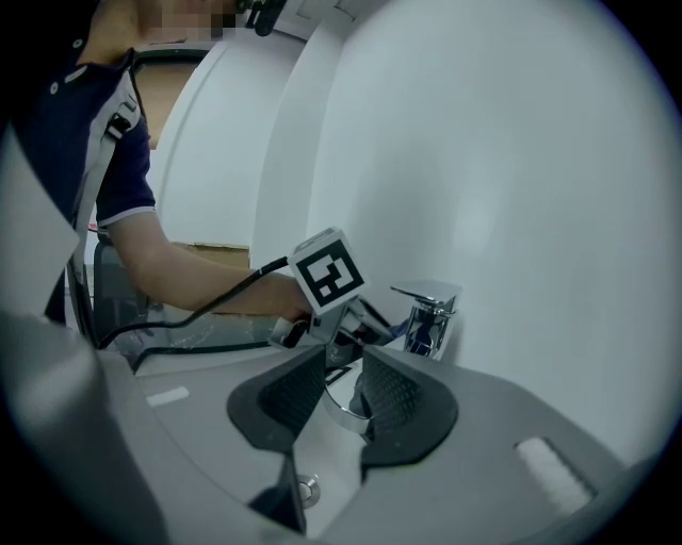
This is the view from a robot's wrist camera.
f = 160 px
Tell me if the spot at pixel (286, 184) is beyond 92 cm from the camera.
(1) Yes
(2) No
(2)

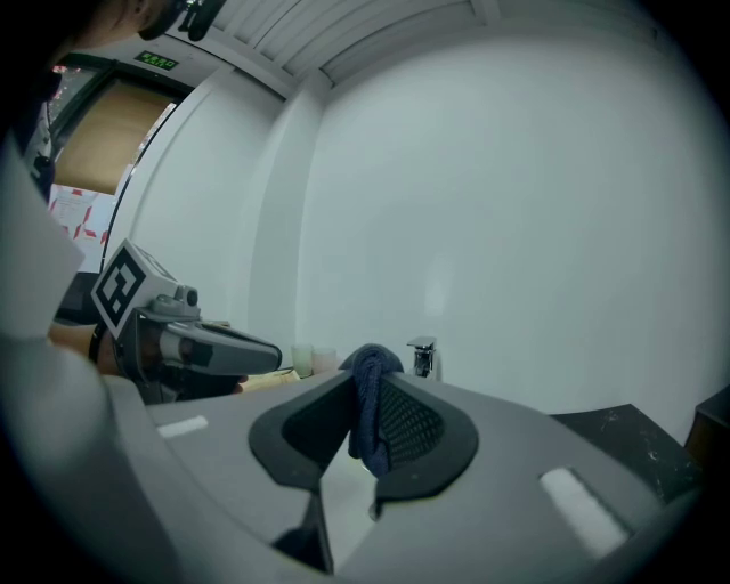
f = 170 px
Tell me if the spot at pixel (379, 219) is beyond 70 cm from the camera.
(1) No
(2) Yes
(1)

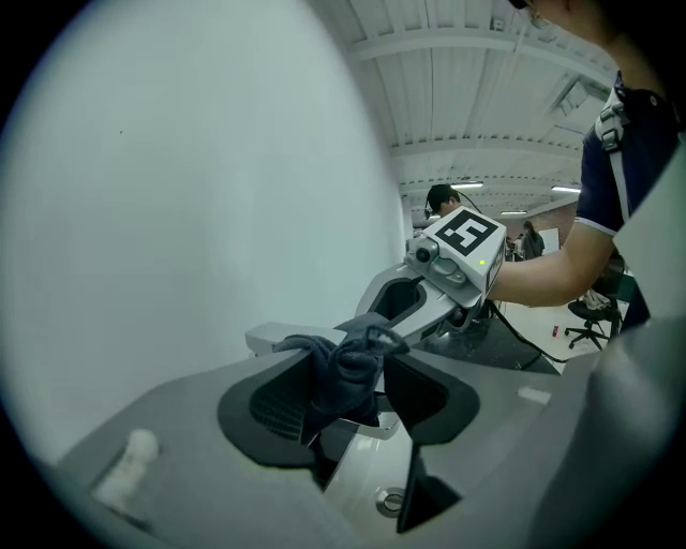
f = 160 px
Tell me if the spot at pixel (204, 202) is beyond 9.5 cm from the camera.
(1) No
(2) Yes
(2)

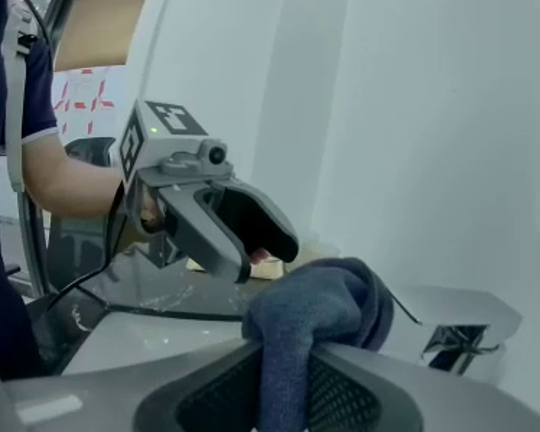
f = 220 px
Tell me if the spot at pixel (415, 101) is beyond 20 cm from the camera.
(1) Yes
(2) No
(1)

